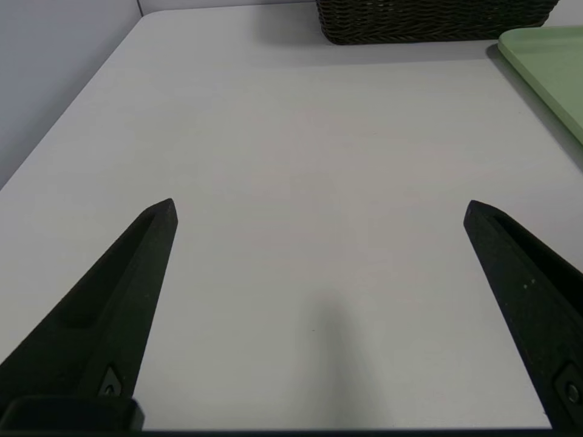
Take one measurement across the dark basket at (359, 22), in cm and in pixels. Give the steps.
Physical size ≈ 23.3 cm
Edges: (320, 22), (543, 22)
Size in pixels = 543 - 320 = 223 px
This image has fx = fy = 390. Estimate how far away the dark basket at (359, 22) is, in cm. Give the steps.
Depth = focal length × physical size / size in pixels = 390 × 23.3 / 223 = 40.7 cm
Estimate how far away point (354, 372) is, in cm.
17.9
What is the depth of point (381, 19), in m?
0.406
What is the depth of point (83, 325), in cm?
7.2
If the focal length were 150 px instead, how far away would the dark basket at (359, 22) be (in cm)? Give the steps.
Depth = focal length × physical size / size in pixels = 150 × 23.3 / 223 = 15.7 cm
